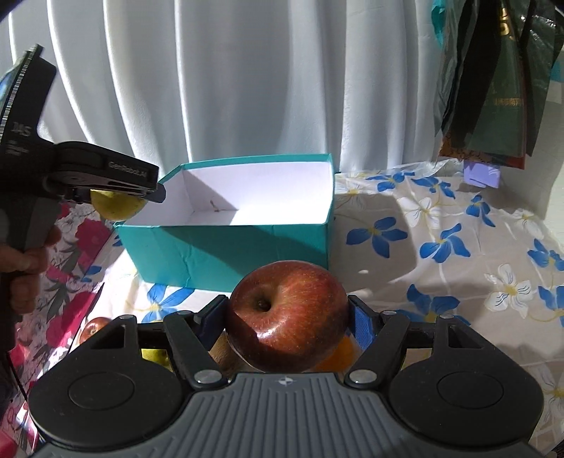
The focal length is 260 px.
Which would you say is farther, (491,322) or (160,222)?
(160,222)

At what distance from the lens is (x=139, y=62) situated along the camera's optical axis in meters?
0.387

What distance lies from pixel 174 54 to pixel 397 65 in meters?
0.458

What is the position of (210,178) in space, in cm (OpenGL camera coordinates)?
(-14.0, 11.1, -47.4)

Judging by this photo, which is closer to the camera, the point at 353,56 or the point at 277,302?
the point at 277,302

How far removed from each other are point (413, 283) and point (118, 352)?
13.14 inches

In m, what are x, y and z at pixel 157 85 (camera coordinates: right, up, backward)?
(-0.266, 0.316, -0.433)

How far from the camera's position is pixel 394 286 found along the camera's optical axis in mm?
315

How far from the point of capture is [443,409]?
39 millimetres

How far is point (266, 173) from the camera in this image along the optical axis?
450mm

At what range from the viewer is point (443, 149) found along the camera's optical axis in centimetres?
39.7

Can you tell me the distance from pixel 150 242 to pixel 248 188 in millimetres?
219

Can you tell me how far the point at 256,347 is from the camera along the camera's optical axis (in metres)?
0.108

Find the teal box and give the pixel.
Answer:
(232, 225)

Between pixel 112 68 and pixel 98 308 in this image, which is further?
pixel 112 68

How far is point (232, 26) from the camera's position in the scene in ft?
1.253

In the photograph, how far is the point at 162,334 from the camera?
85 millimetres

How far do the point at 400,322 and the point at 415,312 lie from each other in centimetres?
23.0
